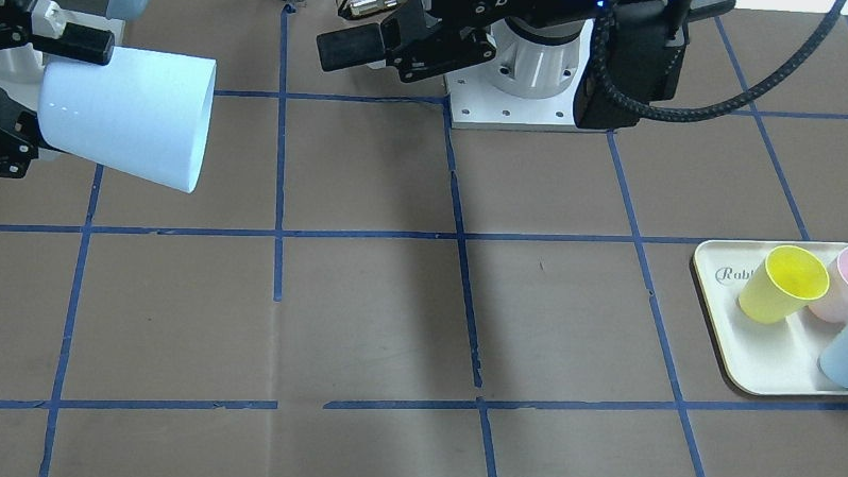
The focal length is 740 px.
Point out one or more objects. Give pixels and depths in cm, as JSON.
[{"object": "beige serving tray", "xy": [785, 355], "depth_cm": 90.9}, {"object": "yellow plastic cup", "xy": [787, 278], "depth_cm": 91.9}]
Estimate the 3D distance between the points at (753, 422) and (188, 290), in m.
0.692
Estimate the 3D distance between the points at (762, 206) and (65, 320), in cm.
94.6
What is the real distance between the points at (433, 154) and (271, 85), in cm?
26.3
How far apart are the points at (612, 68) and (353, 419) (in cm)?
58.2
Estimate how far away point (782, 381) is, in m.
0.893
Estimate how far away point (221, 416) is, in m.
0.842
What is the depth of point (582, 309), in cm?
93.7
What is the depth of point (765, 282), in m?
0.877
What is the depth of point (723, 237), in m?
0.988
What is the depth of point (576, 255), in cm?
97.8
